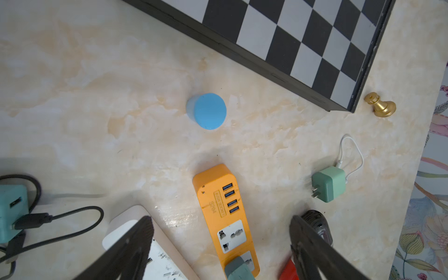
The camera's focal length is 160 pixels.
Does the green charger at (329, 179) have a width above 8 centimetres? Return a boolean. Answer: false
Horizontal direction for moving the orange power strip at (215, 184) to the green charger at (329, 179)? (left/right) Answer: right
